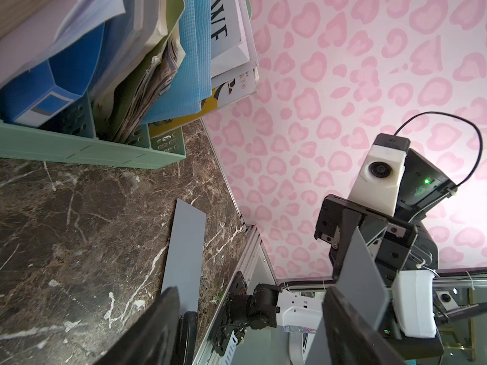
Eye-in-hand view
Question: Determine the lateral and vertical displacement of the end effector required to align it with the mint-green perforated plastic file rack seen at (46, 142) in the end effector's frame.
Answer: That's 9.1 inches to the left and 0.9 inches up.

Question: How much higher or lower than the tool line is the paper seen at (66, 19), as seen by the wrist camera?
Answer: Jog 4.6 inches up.

Question: How far past the fingertips, in the pointing direction, is the paper seen at (66, 19)?
Answer: 3.7 inches ahead.

Question: Must the end effector translate rightward to align with the paper seen at (66, 19)?
Answer: no

Question: How far in front of the tool tip does the mint-green perforated plastic file rack seen at (46, 142) sit along the approach axis, ignoring sideways offset?
Answer: 6.3 inches from the fingertips.

